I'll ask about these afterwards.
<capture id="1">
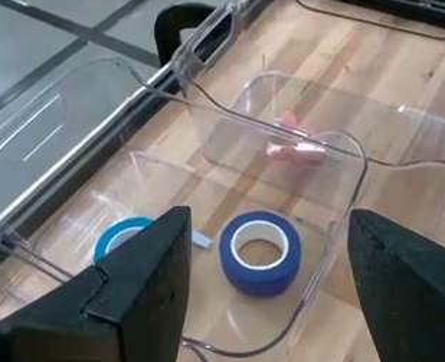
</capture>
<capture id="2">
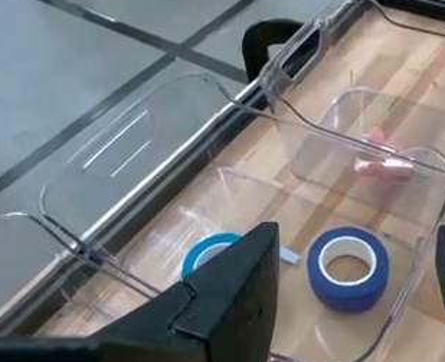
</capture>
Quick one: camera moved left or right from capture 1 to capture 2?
left
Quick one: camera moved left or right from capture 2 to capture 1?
right
